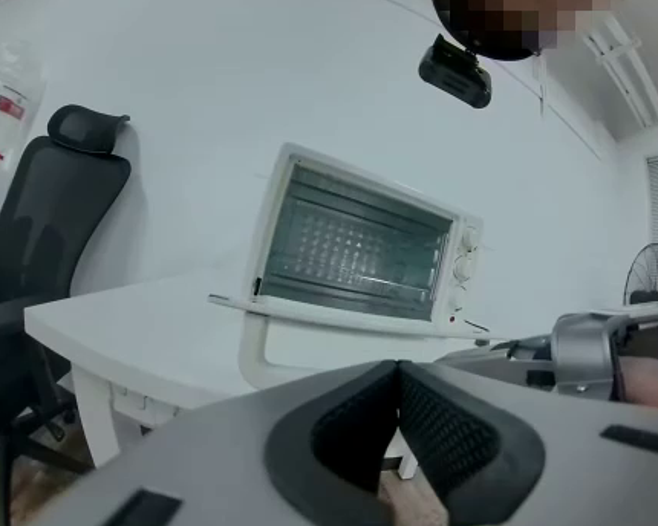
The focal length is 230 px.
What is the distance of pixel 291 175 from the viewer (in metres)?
0.350

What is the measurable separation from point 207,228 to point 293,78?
59.2 centimetres

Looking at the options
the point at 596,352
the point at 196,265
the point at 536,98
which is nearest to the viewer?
the point at 596,352

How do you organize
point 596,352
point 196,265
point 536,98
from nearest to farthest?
point 596,352 → point 196,265 → point 536,98

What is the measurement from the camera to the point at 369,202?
382mm

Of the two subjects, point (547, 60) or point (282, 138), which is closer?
point (282, 138)

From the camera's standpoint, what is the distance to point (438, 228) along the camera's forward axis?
41.3cm

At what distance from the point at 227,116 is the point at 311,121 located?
286 millimetres

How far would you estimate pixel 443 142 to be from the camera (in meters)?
0.777

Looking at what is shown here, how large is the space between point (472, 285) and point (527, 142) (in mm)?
1083

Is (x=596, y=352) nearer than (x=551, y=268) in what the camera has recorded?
Yes

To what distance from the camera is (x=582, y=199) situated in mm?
899

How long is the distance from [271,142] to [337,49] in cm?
48.2

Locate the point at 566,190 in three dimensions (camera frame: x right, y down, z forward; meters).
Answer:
(1.401, -0.441, 0.876)

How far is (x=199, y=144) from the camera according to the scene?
0.695 m

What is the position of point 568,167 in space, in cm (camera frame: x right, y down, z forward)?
(145.8, -60.9, 87.2)

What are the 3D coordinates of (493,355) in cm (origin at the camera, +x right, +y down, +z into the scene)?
(9.9, 6.1, 11.5)

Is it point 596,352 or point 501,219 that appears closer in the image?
point 596,352

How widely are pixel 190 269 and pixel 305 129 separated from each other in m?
0.584

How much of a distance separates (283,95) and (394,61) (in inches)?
19.10

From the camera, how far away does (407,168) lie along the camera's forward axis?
2.523 feet

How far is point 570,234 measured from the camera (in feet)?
2.930

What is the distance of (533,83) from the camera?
81.4 centimetres
